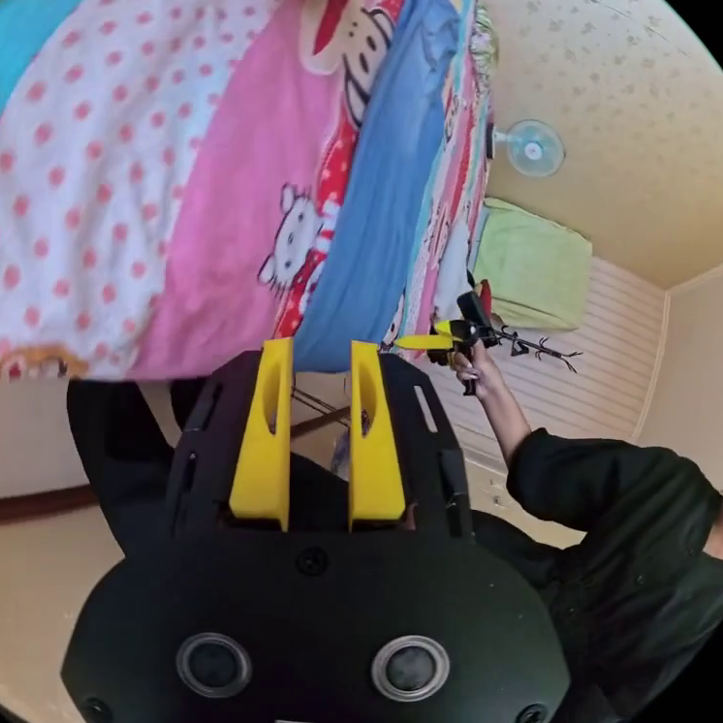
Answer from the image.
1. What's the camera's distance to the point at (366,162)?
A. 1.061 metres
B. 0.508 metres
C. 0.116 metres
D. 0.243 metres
D
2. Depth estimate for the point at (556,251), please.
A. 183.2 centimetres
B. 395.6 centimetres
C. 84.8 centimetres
A
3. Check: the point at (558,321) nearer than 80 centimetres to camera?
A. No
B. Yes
A
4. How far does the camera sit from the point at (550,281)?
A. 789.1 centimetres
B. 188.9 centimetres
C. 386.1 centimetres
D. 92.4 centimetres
B
